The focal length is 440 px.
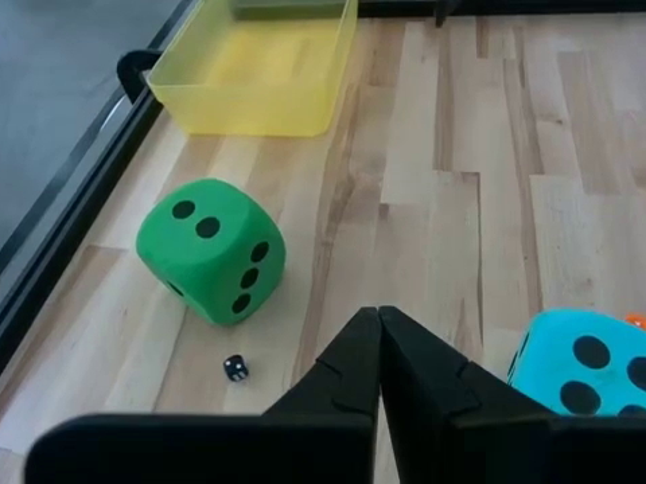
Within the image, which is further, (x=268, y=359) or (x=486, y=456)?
(x=268, y=359)

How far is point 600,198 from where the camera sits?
359 millimetres

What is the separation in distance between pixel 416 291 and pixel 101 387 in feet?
0.806

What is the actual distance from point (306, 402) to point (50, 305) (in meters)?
0.389

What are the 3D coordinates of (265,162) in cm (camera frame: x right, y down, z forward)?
(-5.7, -8.0, 44.2)

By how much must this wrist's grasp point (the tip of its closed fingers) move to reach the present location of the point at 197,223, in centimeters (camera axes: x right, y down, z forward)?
(-9.9, -3.2, 19.1)

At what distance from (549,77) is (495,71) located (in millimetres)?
56

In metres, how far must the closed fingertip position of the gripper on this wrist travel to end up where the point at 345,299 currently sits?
0.231

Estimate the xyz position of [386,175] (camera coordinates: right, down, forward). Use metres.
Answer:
(0.060, -0.063, 0.409)

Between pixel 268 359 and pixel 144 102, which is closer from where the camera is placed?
pixel 268 359

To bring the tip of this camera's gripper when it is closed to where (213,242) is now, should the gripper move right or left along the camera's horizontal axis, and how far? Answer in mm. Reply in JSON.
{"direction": "left", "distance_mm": 86}

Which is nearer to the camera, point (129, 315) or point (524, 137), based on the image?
point (129, 315)

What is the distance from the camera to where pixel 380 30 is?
0.558m

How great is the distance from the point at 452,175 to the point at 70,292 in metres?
0.353

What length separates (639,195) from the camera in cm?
35.5

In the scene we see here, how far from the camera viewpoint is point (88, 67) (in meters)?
2.435

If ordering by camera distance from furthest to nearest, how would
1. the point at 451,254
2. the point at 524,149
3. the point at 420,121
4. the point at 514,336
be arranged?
the point at 420,121
the point at 524,149
the point at 451,254
the point at 514,336

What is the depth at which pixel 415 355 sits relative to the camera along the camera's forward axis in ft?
0.250

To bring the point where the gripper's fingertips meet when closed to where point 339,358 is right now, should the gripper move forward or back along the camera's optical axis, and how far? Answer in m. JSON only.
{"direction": "back", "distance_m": 0.034}

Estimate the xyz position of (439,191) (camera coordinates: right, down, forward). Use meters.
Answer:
(0.105, -0.045, 0.388)

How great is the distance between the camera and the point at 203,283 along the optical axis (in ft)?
0.934

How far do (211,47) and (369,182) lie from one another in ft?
0.976

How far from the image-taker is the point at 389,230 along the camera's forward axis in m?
0.371

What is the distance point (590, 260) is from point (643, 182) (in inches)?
4.05

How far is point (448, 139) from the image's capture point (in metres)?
0.426

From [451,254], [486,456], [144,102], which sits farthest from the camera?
[144,102]

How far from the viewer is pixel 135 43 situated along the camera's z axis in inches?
99.31
